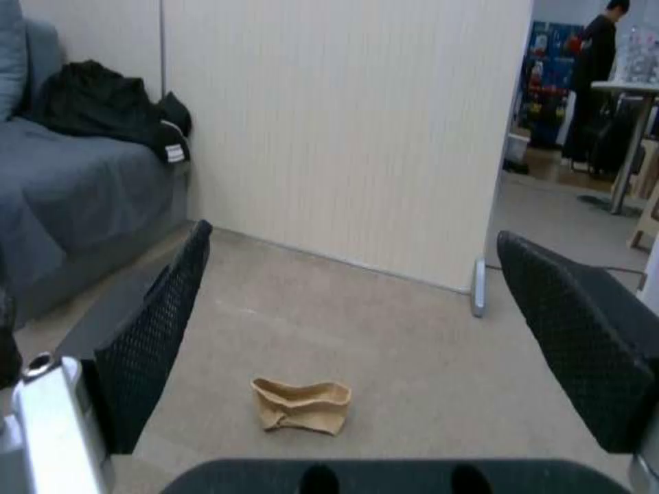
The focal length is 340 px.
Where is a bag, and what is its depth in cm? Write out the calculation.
Location: (302, 407)
Edges: (257, 404), (348, 410)
Span in the image = √((348 − 257)² + (410 − 404)²) = 91 px
Physical span ≈ 18.4 cm
Depth = focal length × physical span ÷ span in the image = 340 × 18.4 ÷ 91 = 68.7 cm
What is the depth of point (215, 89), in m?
1.311
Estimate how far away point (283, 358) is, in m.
0.854
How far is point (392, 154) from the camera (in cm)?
122.6
